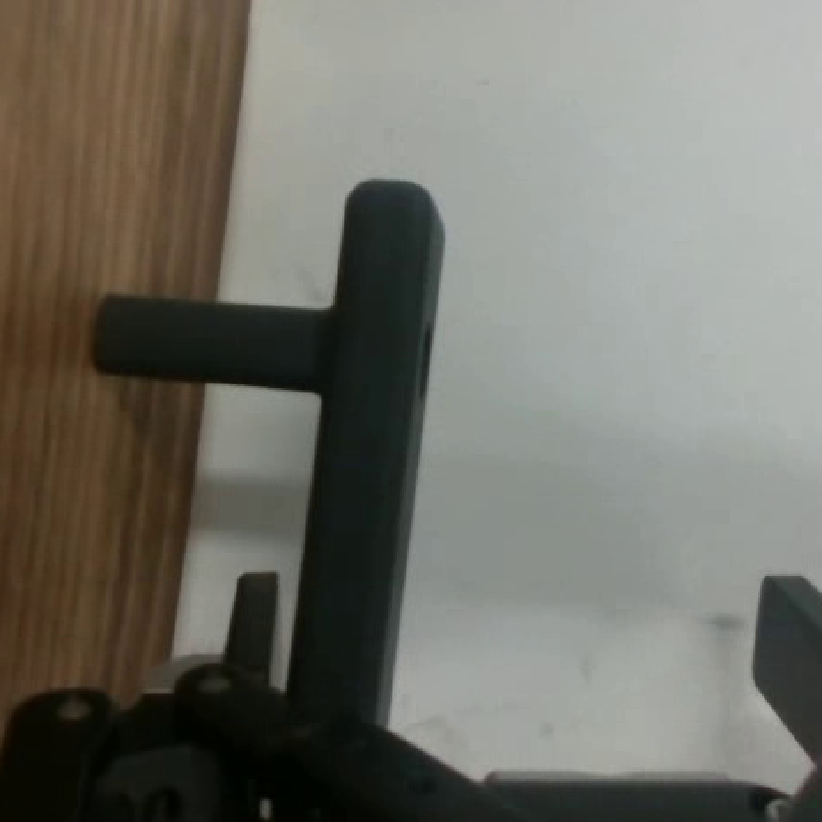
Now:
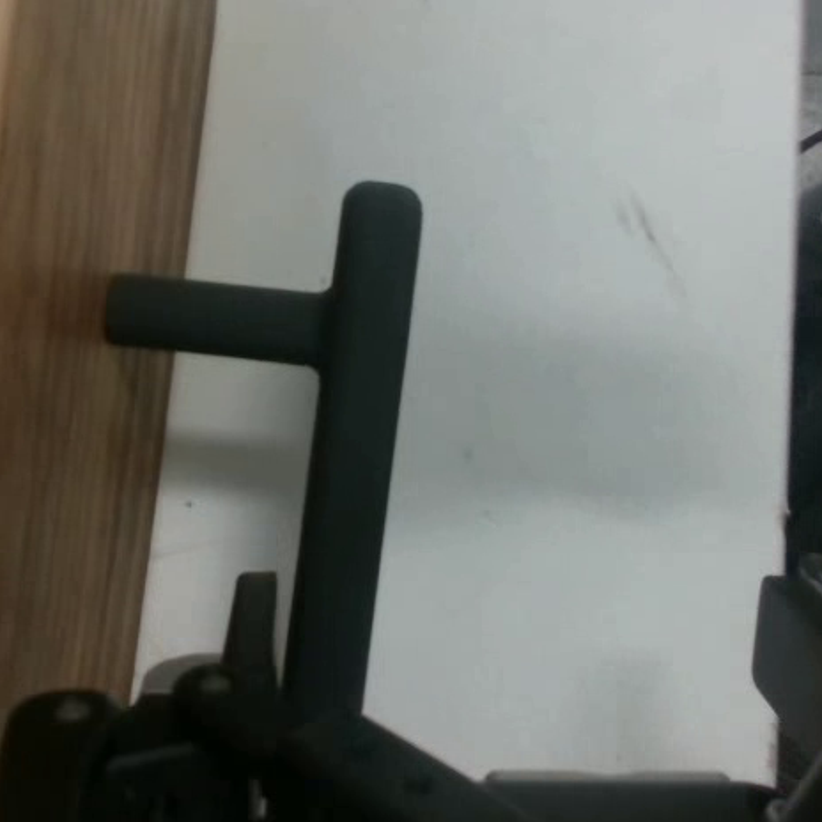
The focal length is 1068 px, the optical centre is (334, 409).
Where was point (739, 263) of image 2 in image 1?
out of view
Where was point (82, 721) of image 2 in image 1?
on the gripper
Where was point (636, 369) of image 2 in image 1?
out of view
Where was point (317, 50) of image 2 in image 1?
out of view
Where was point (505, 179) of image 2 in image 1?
out of view
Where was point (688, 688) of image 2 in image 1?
out of view
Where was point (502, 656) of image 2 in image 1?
out of view
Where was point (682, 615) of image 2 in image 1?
out of view
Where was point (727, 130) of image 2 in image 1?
out of view
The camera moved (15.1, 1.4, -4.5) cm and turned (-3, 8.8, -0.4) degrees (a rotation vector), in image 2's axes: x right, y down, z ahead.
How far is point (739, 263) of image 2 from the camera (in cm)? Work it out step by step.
Match in image 1: out of view, so can't triangulate
Depth ~ 25.8 cm
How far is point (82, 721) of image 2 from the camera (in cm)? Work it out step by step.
Match in image 1: it moves with the camera, so can't triangulate
Depth ~ 11.7 cm
